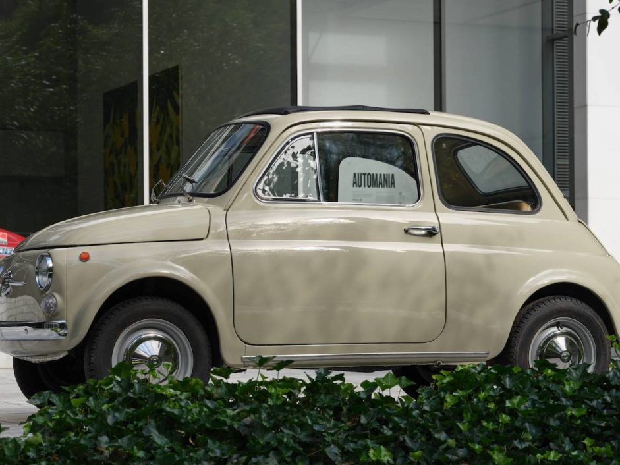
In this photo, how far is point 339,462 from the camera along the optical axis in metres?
6.63

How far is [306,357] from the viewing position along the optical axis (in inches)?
398

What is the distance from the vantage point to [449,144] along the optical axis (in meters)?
11.3

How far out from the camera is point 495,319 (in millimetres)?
10808

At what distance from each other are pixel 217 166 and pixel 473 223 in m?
1.67

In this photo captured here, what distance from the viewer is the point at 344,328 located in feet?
33.6

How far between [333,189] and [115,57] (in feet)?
37.6

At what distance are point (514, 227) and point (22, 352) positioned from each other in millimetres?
3337

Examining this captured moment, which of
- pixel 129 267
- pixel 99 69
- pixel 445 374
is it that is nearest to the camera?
pixel 445 374

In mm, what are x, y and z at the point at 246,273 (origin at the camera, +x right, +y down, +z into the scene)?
(-365, 234, 9948)

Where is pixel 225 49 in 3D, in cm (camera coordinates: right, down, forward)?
(-109, -234, 2203)

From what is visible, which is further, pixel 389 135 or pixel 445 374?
pixel 389 135

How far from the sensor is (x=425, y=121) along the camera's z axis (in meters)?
11.2

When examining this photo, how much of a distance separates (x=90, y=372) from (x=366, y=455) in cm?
323

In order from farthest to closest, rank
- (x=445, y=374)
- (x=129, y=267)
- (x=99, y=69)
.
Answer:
1. (x=99, y=69)
2. (x=129, y=267)
3. (x=445, y=374)

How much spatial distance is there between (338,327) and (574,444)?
10.7 feet

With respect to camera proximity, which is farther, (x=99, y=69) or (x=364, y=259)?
(x=99, y=69)

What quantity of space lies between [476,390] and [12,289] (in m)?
3.42

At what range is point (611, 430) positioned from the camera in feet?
23.9

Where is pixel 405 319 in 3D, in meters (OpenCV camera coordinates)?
(0.58, 0.53, 10.46)

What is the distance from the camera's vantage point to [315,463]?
669 cm

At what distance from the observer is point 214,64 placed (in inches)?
865
